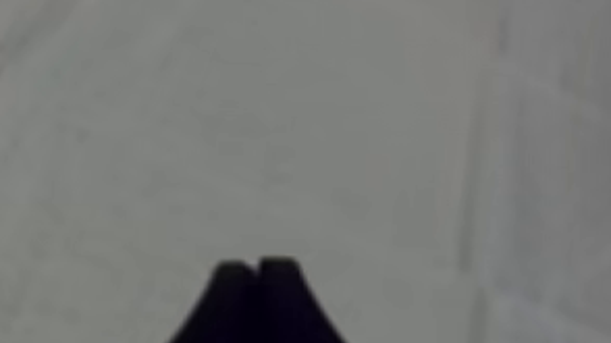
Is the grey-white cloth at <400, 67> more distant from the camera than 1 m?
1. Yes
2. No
2
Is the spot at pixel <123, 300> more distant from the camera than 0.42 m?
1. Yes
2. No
2
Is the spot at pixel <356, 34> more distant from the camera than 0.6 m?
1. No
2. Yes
1
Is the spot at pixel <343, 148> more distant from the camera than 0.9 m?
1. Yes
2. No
2
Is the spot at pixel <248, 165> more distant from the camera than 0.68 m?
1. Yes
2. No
2
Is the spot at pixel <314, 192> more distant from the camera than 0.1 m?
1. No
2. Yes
2
